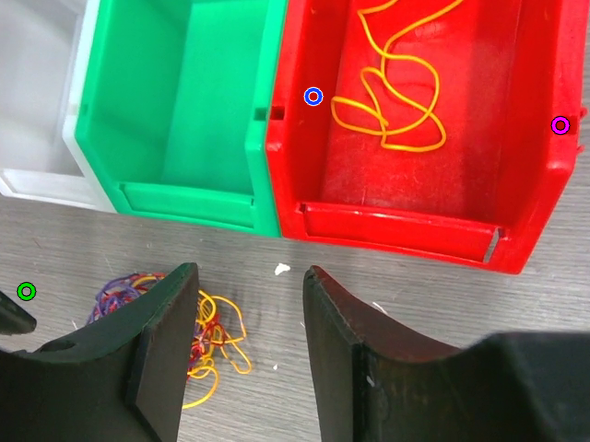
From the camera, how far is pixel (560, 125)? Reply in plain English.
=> The distance from the camera to pixel (560, 125) is 15.6 cm.
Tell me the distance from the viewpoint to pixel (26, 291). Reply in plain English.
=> Pixel (26, 291) sits 32.4 cm from the camera.
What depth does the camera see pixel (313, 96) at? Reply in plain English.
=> The camera depth at pixel (313, 96) is 21.7 cm.
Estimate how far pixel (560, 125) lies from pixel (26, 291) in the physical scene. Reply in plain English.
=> In the real scene, pixel (26, 291) and pixel (560, 125) are separated by 38.4 cm, point to point.
